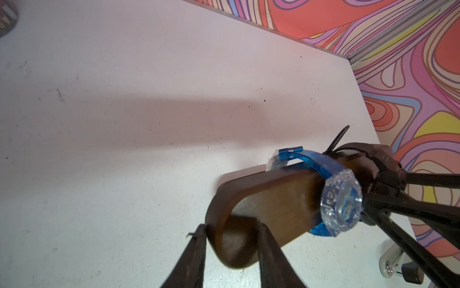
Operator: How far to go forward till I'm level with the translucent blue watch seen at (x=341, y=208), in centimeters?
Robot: About 1.7 centimeters along the axis.
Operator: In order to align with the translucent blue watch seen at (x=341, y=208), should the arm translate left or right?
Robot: The answer is right.
